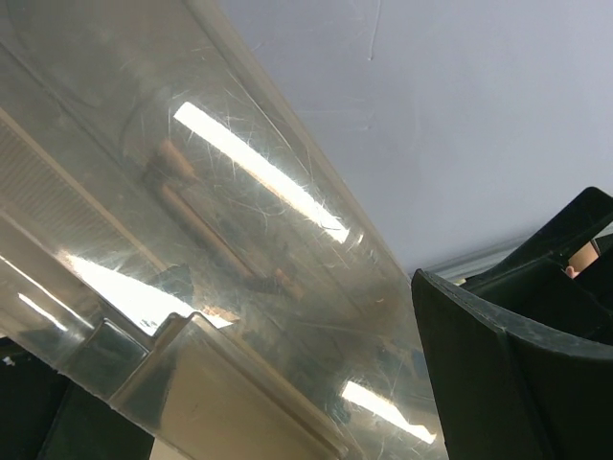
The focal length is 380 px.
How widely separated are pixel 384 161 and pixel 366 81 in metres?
0.124

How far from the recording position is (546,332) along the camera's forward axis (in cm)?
8.6

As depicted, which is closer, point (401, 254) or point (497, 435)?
point (497, 435)

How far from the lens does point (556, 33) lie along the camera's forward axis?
1.408 ft

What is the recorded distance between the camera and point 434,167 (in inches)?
21.65

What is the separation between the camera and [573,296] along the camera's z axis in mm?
225

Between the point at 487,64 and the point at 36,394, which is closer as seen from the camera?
the point at 36,394

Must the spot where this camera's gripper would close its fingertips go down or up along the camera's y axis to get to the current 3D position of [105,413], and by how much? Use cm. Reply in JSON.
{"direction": "down", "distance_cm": 2.5}

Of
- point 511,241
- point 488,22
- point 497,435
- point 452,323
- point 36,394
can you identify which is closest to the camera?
point 36,394

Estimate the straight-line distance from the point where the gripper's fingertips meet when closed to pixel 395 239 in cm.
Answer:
54.4

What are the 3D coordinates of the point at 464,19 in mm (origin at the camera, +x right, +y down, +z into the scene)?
(175, -236, 414)

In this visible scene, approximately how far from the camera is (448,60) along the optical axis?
44.5 centimetres

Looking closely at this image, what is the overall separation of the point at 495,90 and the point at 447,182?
145 millimetres

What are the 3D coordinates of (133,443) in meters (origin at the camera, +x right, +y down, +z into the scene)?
(-0.047, 0.057, 0.100)

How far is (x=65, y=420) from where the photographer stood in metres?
0.071

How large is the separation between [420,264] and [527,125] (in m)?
0.313

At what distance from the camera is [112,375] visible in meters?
0.088

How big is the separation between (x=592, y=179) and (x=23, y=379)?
69.5 cm

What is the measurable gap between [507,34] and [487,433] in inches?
18.63

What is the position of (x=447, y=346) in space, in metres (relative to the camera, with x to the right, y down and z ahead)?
(0.043, 0.035, 0.113)

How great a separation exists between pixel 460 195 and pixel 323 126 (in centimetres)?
24.4

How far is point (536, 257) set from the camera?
8.51 inches

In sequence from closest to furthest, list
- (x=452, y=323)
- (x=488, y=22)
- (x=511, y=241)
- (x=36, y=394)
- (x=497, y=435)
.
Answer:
(x=36, y=394)
(x=497, y=435)
(x=452, y=323)
(x=488, y=22)
(x=511, y=241)

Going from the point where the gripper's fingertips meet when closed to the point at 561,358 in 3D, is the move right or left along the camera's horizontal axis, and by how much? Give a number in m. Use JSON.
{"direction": "right", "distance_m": 0.046}

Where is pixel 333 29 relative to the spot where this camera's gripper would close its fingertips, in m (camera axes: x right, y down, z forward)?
(0.033, -0.248, 0.276)

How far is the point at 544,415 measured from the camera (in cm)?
6.8

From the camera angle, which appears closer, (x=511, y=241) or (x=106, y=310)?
(x=106, y=310)
